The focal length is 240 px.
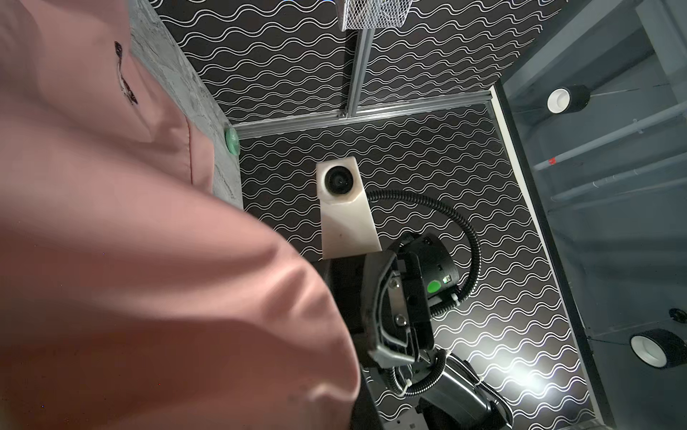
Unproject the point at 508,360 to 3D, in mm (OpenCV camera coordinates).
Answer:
(508, 426, 705)

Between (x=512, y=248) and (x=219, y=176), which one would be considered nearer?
(x=219, y=176)

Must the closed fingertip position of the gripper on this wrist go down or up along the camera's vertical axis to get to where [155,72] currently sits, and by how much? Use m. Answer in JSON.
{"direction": "up", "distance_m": 0.246}

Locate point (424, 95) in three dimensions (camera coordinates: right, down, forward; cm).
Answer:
(30.5, -36.6, 84.1)

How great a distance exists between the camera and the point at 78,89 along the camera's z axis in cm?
18.5

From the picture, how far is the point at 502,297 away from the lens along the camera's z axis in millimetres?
749

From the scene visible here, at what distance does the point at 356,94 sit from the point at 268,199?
417 mm

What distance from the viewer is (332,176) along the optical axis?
185 millimetres

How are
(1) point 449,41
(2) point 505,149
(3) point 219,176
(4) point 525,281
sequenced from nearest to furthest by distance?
(3) point 219,176 < (1) point 449,41 < (4) point 525,281 < (2) point 505,149

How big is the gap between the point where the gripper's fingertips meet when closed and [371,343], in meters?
0.04

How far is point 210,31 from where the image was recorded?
0.51 meters

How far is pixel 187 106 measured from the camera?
46.7cm

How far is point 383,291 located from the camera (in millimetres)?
133

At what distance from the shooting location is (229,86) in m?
0.64

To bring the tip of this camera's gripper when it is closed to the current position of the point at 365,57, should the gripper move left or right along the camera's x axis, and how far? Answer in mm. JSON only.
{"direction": "right", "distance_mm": 76}

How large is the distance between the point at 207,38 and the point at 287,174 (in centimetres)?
38.6

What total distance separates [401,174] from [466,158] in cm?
25.4

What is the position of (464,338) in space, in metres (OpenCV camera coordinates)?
(0.381, 0.369, 0.712)

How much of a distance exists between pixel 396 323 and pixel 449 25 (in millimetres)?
750

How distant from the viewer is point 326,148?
82.6 cm

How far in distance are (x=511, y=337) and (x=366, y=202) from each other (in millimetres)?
833

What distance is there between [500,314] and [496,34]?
77.9cm

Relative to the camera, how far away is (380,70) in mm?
712

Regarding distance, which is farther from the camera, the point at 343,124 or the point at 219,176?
the point at 343,124

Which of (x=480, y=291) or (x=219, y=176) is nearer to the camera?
(x=219, y=176)

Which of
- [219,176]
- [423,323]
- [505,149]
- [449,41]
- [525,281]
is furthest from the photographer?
[505,149]

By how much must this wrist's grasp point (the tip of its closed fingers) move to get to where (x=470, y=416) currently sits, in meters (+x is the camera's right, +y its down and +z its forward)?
(0.189, 0.227, 0.243)
